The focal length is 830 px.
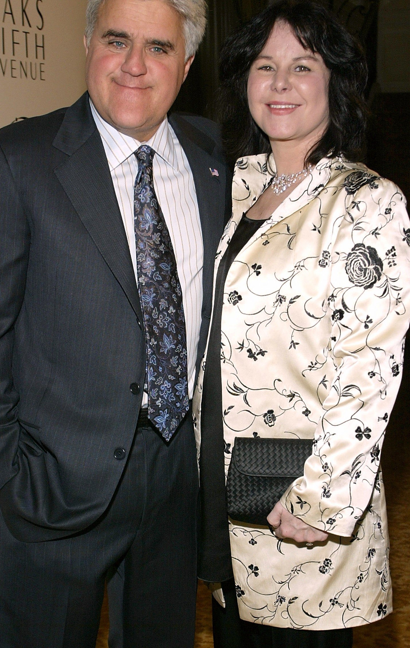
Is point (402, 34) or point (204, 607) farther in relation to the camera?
point (402, 34)

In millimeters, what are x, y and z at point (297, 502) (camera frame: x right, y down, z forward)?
(182, 349, 1625)

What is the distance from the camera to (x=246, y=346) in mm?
1723

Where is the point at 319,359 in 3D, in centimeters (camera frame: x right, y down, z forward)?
(23, 7, 169)

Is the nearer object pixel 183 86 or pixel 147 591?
pixel 147 591

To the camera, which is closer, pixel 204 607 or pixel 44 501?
pixel 44 501

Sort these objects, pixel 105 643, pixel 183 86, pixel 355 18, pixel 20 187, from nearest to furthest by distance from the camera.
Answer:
pixel 20 187
pixel 105 643
pixel 183 86
pixel 355 18

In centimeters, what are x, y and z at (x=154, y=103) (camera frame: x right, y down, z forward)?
(-11, -47, 177)

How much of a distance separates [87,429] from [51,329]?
0.72ft

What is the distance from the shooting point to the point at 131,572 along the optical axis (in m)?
1.90

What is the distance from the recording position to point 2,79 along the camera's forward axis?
111 inches

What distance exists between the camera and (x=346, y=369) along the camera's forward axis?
62.4 inches

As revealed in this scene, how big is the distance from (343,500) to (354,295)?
39cm

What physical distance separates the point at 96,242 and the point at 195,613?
959 millimetres

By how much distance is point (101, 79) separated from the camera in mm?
1763

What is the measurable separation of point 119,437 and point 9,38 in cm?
173

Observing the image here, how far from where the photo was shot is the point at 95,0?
180 centimetres

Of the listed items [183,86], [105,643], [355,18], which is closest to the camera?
[105,643]

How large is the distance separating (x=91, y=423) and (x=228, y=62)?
886mm

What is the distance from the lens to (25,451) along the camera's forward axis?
1.75 meters

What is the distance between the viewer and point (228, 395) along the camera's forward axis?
5.76 feet

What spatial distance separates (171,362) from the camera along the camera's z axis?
1758 mm

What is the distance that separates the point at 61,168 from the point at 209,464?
708 millimetres
